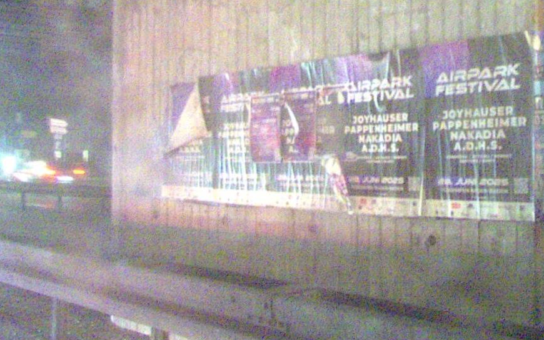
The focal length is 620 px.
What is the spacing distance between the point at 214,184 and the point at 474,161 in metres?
1.98

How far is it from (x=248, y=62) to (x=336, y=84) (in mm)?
779

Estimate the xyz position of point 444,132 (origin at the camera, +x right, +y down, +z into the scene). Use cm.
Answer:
(84, -18, 293)

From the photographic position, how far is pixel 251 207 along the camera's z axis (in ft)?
13.2

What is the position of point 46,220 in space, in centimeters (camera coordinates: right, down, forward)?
(-514, 114, 1553)

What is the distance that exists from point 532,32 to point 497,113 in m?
0.39

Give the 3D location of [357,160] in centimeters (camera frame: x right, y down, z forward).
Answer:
(47, -5, 338)

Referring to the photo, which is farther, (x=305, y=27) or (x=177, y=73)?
(x=177, y=73)

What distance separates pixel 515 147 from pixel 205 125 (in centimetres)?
229

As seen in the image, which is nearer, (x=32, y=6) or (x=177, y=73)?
(x=177, y=73)

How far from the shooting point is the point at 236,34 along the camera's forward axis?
412 centimetres

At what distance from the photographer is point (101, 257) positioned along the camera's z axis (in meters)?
9.18

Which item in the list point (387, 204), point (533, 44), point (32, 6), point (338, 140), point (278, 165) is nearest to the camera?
point (533, 44)

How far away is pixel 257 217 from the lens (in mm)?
3942

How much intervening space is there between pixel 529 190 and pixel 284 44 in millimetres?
1755

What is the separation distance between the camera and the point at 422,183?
304cm

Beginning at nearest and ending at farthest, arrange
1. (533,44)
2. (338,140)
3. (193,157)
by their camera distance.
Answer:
(533,44)
(338,140)
(193,157)

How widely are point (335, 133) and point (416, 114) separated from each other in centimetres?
54

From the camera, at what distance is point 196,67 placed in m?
4.50

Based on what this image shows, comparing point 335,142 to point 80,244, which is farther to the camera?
point 80,244

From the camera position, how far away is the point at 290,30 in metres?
3.73

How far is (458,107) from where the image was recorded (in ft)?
9.47

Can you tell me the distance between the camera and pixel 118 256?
9232 mm
